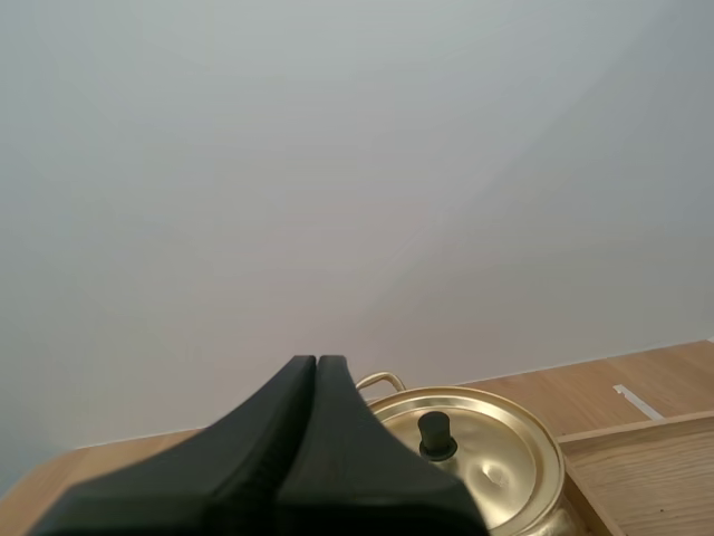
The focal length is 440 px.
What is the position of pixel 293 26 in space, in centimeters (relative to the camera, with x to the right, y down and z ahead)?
(-6.5, -22.5, 41.4)

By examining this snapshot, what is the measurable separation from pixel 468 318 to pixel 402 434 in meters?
0.202

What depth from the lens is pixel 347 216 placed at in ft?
1.539

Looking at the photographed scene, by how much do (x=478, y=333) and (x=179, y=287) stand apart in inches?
13.59

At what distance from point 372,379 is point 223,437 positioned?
344 millimetres

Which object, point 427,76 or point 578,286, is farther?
point 578,286

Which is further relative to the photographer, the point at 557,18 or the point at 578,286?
the point at 578,286

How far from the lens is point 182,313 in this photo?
18.89 inches

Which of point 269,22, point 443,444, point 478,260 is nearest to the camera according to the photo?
point 443,444

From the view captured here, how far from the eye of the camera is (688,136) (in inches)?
18.91

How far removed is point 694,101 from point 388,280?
387mm

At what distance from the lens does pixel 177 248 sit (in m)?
0.462

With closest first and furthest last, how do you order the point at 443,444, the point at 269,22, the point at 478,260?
the point at 443,444, the point at 269,22, the point at 478,260

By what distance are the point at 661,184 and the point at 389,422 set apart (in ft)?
1.337

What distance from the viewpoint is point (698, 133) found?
1.575 ft

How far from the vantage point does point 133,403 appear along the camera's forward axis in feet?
1.649

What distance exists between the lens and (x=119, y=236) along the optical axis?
0.452 m

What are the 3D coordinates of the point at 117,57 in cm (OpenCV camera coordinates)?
(-23.2, -19.4, 40.9)

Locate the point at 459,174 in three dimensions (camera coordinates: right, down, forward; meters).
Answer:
(0.104, -0.093, 0.468)

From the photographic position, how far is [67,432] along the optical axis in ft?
1.654

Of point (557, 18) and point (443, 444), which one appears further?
point (557, 18)

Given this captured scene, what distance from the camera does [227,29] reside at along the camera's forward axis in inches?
16.15

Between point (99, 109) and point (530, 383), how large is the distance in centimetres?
54.8
